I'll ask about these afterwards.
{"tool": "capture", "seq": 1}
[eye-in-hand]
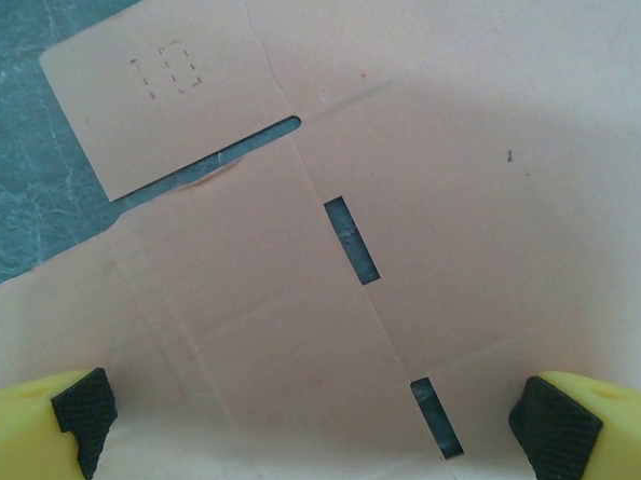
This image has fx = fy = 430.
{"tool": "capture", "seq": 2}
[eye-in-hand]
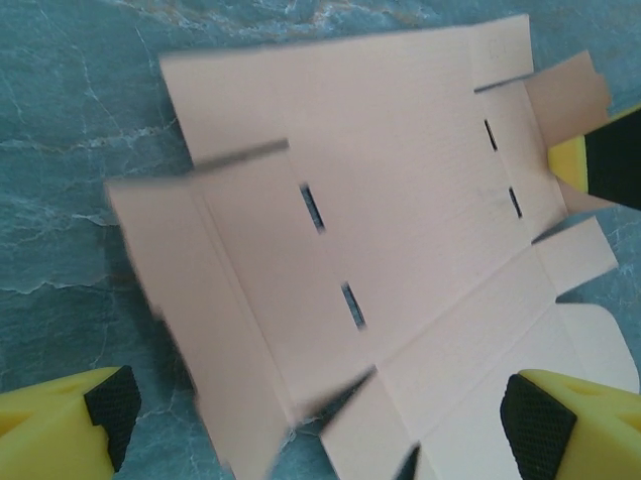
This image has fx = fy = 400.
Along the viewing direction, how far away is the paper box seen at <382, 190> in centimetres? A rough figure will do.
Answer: approx. 19 centimeters
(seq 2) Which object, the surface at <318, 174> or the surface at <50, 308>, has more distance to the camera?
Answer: the surface at <318, 174>
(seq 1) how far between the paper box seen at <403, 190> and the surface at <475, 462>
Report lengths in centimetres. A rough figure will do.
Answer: approx. 7 centimeters
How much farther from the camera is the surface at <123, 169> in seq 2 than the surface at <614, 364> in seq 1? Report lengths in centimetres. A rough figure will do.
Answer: 3 centimeters
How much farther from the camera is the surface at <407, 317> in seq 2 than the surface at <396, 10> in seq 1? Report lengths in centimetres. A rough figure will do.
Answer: 9 centimeters
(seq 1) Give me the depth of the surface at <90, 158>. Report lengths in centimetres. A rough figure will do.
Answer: approx. 9 centimeters
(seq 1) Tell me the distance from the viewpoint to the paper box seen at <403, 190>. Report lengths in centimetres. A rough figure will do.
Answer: approx. 9 centimeters
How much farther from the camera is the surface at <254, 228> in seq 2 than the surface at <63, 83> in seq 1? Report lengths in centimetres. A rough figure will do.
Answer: 6 centimeters
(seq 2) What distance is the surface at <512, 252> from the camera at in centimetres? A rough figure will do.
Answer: approx. 24 centimeters
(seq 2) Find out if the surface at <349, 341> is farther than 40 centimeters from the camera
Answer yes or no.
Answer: no
